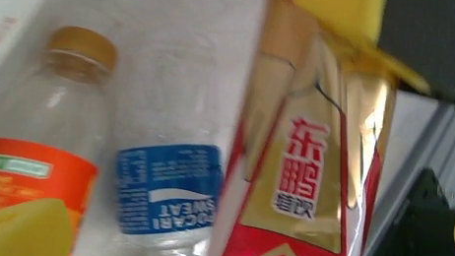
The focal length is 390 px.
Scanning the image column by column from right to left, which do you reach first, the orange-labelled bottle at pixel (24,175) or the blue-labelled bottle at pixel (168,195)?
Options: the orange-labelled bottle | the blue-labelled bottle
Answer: the blue-labelled bottle
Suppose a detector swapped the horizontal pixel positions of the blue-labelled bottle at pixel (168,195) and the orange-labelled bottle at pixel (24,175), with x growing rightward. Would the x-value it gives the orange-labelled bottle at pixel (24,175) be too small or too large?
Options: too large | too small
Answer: too large
